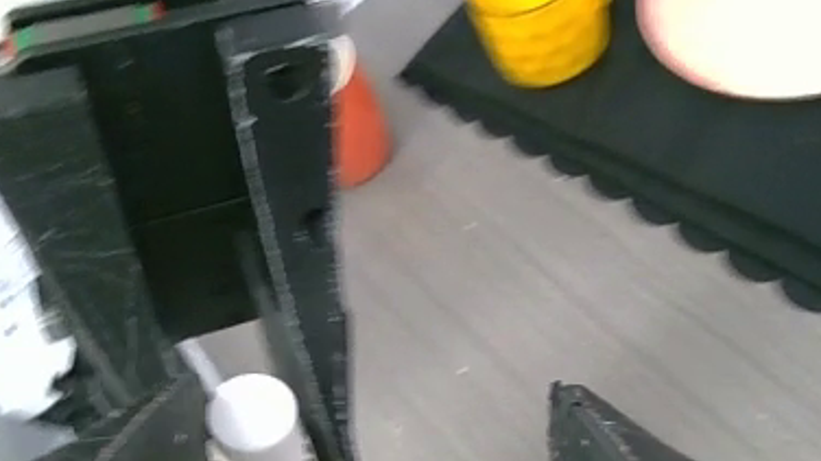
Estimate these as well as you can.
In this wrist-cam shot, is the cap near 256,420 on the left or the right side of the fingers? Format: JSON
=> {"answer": "left"}
